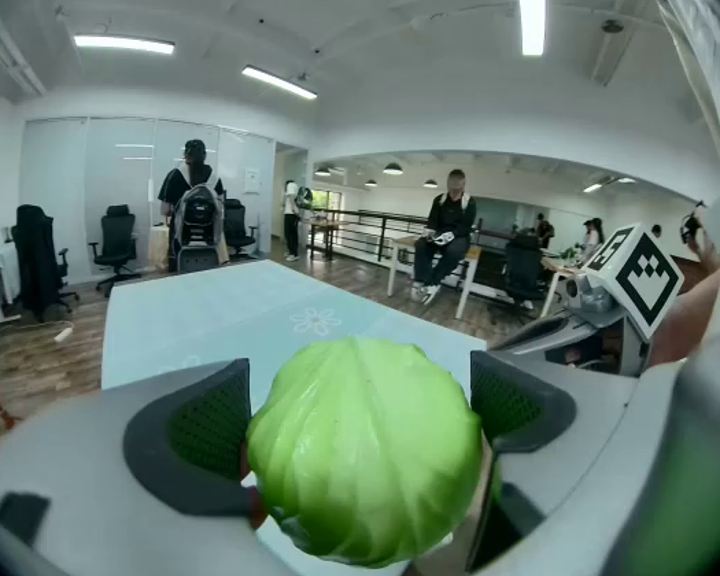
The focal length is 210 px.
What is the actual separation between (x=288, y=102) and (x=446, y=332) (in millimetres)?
4978

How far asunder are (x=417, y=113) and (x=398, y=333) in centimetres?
350.4

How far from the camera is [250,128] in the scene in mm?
2858

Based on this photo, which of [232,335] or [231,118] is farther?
[231,118]

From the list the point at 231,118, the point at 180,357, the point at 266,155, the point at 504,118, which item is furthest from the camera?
the point at 266,155

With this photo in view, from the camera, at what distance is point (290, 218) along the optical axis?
3.717 metres

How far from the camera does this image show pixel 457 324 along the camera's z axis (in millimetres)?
2192

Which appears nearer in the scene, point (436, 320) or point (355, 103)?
point (436, 320)

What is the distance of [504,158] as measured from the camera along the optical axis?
238.0 centimetres

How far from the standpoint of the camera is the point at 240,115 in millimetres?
2605

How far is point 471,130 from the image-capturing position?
225.9 centimetres

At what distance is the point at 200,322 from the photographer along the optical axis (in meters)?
0.547

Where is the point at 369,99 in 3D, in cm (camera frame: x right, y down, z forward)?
(17.9, -324.0, 271.5)

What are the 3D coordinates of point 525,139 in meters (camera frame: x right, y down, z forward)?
(2.288, -1.939, 1.923)

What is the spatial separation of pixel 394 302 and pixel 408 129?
2712 millimetres

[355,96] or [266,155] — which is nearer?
[355,96]

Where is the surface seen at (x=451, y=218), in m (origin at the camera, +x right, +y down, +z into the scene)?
(1.033, -0.756, 2.116)

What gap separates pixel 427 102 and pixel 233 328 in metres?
3.727

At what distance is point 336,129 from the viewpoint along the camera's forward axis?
10.669 feet

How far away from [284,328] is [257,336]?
8.7 cm

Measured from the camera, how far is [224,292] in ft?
2.541

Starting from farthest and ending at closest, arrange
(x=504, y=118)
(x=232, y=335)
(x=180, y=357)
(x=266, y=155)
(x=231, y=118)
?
(x=266, y=155) → (x=231, y=118) → (x=504, y=118) → (x=232, y=335) → (x=180, y=357)

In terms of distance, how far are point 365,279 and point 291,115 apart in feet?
12.641
